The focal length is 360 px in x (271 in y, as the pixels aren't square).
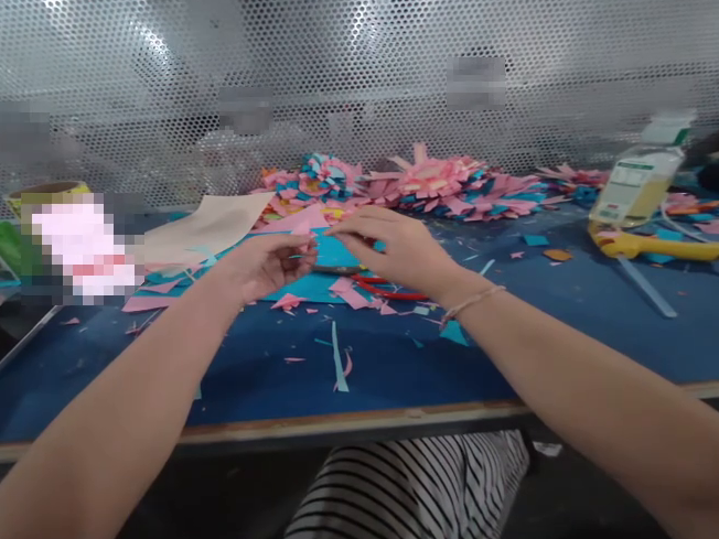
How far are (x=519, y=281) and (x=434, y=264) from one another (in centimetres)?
19.0

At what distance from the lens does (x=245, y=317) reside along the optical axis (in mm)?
370

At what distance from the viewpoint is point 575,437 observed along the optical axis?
0.909ft

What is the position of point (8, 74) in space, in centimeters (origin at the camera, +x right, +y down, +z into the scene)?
(-117.1, -86.7, 92.9)

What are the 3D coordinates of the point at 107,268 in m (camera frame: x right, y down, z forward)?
(-0.311, 0.000, 0.395)

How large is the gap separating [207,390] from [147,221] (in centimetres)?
52.9

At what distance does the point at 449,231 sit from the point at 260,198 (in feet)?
1.07

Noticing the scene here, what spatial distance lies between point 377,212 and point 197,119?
111.5 cm

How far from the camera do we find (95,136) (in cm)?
95.4

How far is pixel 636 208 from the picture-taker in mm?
578

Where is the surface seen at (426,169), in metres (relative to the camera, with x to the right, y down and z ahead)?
(0.109, -0.223, 0.611)

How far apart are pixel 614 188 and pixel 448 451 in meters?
0.51

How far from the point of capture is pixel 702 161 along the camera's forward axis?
0.86 meters

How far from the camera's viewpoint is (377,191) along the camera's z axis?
0.71 m

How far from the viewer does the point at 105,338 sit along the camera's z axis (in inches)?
13.28

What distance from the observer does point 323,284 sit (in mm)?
426

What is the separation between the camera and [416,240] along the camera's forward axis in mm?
297

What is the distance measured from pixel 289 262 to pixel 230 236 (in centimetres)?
25.1
